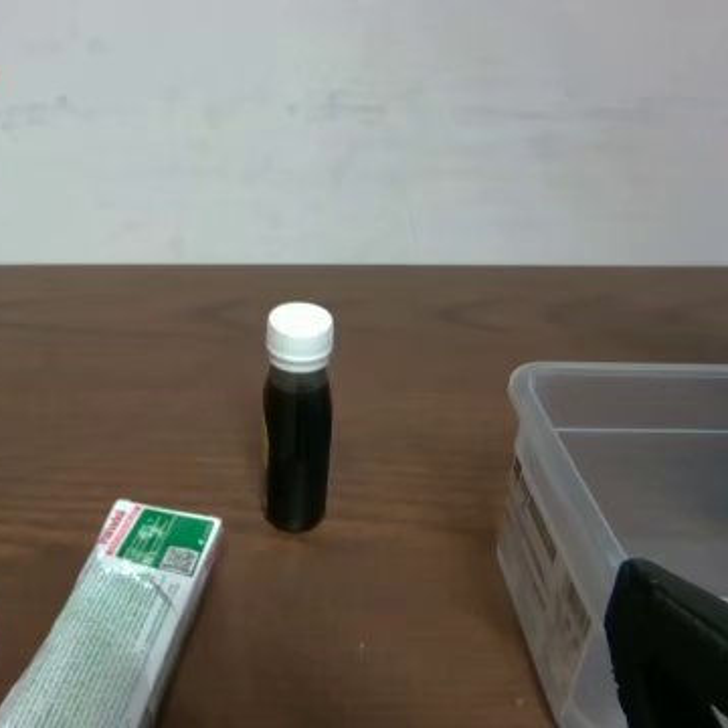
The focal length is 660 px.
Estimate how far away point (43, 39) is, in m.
0.515
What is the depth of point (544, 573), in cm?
25.6
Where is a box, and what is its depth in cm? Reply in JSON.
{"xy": [89, 684], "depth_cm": 23.1}
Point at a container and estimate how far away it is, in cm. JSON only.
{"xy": [648, 482], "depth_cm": 30.6}
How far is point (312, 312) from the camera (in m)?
0.297
